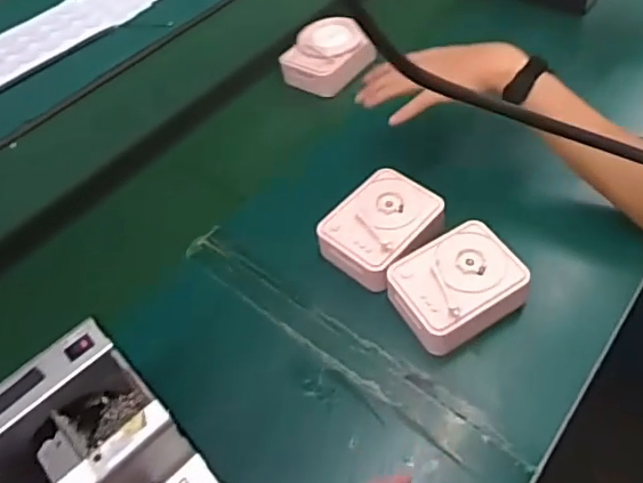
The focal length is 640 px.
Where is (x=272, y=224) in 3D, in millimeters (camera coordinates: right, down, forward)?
(-58, -25, 806)

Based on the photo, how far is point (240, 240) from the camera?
790mm

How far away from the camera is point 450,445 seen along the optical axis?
1.990 feet

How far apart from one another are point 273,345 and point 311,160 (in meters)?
0.29

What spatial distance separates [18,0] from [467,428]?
110.7 centimetres

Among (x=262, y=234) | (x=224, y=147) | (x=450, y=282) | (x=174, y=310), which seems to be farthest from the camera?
(x=224, y=147)

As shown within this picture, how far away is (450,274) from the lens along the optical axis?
2.160ft

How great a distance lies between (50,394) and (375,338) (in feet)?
1.00

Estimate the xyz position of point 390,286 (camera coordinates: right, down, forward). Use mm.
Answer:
(74, 44, 685)

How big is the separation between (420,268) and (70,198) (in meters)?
0.48

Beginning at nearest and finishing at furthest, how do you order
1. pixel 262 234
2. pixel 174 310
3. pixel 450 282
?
pixel 450 282, pixel 174 310, pixel 262 234

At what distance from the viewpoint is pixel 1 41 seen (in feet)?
3.68

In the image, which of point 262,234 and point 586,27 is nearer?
point 262,234

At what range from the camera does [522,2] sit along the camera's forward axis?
980 mm

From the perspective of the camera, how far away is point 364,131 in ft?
2.96

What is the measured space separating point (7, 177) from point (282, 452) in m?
0.63

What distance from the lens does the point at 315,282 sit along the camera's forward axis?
2.413ft

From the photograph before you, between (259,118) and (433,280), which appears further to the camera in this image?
(259,118)

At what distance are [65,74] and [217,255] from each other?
1.674 ft

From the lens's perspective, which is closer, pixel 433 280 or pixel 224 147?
pixel 433 280

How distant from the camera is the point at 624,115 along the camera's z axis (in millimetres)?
1001

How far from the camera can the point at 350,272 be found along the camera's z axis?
70.6cm

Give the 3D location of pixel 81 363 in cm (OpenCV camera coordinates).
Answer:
(-18.4, 9.1, 53.7)
